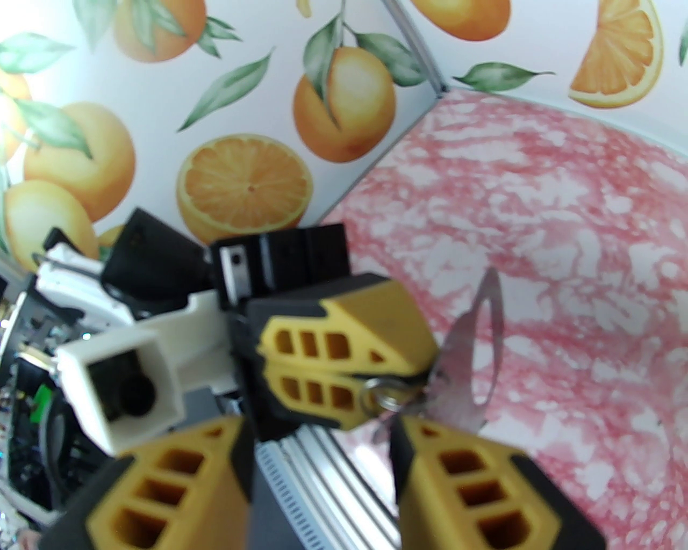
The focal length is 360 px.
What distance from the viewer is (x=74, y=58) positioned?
1.455 feet

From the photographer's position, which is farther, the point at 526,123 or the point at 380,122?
the point at 380,122

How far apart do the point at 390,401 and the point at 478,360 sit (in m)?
0.358

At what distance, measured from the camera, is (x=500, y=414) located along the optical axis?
352 millimetres

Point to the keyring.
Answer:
(454, 349)

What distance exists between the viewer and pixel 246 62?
61.7 cm

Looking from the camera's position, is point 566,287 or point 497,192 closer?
point 566,287

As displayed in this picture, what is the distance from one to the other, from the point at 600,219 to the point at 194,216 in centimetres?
74.2

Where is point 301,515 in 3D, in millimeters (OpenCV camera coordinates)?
(-31, 366, 410)

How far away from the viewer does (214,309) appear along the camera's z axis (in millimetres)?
167

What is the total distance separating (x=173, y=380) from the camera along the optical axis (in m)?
0.124

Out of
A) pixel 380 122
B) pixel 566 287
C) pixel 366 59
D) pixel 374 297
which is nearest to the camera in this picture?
pixel 374 297

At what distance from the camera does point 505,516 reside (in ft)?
0.144

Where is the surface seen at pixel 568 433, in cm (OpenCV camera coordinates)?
(27.4, 19.4, 28.6)

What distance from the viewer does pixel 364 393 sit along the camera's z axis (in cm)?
11.0

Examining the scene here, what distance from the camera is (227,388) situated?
6.63 inches

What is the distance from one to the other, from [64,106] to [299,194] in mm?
557

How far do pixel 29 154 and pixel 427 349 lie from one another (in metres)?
0.738
